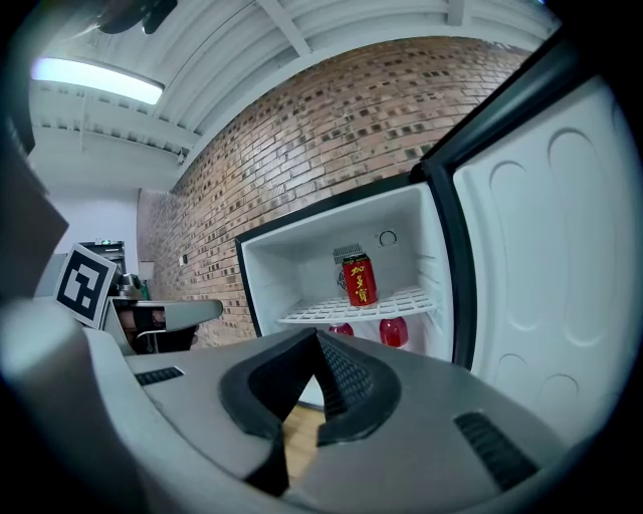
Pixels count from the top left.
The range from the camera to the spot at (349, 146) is 60 cm.
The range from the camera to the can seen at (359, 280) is 30 cm.
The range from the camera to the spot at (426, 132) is 47 cm.
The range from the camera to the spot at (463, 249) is 12 cm.
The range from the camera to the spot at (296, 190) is 73 cm.
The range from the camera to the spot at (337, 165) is 64 cm.
